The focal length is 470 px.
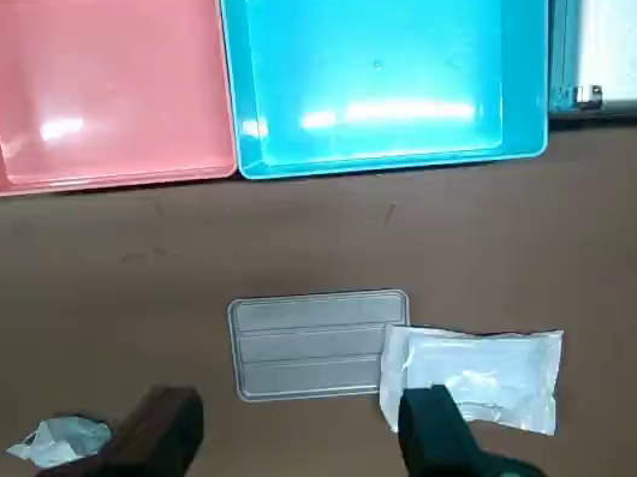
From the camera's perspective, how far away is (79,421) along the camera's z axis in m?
0.633

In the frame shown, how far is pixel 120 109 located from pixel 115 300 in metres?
0.245

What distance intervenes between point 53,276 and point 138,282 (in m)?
0.113

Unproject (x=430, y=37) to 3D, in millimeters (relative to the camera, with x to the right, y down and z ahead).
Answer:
(134, -239, 555)

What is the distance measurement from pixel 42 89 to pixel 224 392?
448 mm

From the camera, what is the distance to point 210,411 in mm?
642

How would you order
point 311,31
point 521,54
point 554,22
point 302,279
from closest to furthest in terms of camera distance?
point 554,22
point 521,54
point 311,31
point 302,279

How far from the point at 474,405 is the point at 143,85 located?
22.92 inches

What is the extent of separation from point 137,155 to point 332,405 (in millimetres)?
418

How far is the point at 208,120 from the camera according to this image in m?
0.576

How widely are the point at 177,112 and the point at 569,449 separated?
2.313 feet

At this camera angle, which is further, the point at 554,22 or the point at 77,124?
the point at 77,124

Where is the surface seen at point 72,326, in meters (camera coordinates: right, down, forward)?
(-0.330, 0.118, 0.627)

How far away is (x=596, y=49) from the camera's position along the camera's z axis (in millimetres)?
418

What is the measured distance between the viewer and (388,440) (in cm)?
64.5

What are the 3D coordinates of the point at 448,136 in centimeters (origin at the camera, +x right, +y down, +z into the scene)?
(16.1, -12.6, 57.3)

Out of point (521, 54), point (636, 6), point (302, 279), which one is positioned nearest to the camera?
point (636, 6)

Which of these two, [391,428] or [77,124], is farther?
[391,428]

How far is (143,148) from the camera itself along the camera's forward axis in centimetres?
58.5

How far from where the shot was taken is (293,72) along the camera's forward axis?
0.567 metres

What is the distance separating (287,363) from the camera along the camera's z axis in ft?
2.058

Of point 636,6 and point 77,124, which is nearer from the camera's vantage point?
point 636,6

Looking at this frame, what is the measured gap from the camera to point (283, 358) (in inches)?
24.65
